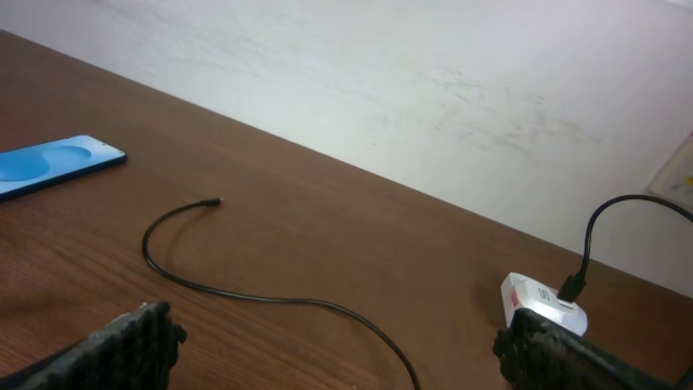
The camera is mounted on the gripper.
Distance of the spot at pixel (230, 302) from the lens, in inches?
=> It's 12.0 inches away.
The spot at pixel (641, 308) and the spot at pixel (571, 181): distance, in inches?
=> Just about 8.1 inches.
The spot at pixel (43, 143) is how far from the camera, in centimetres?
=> Maybe 42.9 centimetres.
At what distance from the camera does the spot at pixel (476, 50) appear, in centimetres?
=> Roughly 52.5 centimetres.
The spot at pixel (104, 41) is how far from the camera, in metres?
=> Somewhere near 0.681 metres.
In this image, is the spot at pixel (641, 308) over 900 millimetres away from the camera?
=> No
